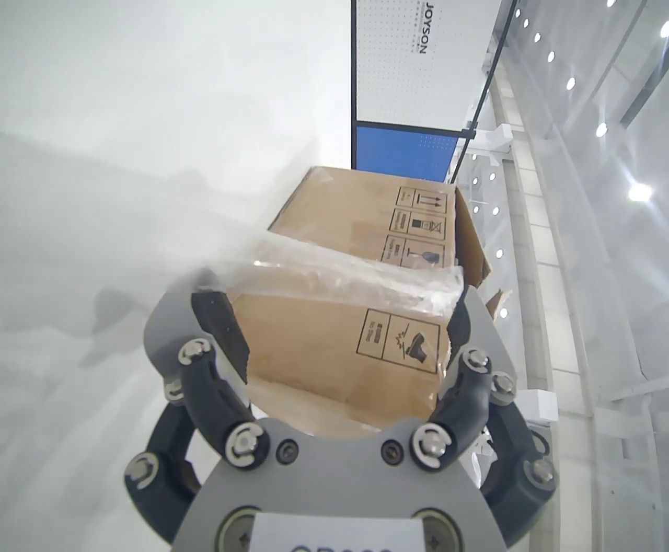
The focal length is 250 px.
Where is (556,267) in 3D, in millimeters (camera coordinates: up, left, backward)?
(294, -7800, -8741)

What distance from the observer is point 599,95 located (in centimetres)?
723.3

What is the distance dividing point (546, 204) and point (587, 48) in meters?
5.628

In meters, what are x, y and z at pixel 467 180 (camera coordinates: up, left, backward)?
(3.962, -5.204, -10.173)

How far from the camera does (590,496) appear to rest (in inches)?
220.39

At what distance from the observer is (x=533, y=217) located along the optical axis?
8.918 meters

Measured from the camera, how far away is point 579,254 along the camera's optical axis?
27.396 ft

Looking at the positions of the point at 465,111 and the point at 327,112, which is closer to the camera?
the point at 327,112

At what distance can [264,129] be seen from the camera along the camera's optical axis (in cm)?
19.3

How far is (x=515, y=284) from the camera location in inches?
358.62

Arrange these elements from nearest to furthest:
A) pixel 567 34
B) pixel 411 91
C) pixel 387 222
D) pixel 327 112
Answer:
pixel 387 222 → pixel 327 112 → pixel 411 91 → pixel 567 34

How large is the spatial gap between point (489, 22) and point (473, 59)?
0.228 metres

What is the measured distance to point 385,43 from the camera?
68.82 inches

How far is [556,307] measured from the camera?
8.095 m

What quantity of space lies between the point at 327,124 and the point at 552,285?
11.037 m

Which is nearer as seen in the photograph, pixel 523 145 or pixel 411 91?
pixel 411 91

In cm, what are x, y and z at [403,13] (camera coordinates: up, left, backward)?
(178.6, -41.8, -157.7)

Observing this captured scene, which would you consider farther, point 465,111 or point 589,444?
point 589,444

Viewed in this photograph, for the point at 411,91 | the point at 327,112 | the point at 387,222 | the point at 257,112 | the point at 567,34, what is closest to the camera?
the point at 257,112

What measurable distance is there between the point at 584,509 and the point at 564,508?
614 millimetres

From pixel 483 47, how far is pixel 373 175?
7.190 feet

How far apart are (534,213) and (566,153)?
2689 mm

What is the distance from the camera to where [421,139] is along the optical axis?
2264 mm
